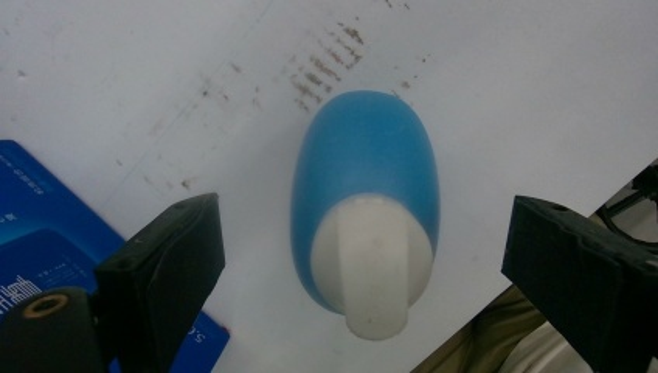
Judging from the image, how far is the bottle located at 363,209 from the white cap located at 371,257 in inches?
0.6 inches.
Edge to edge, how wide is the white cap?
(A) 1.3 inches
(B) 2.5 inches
(A) 1.3 inches
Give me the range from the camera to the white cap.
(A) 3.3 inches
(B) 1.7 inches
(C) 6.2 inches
(A) 3.3 inches
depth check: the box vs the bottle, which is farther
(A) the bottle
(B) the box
(B) the box
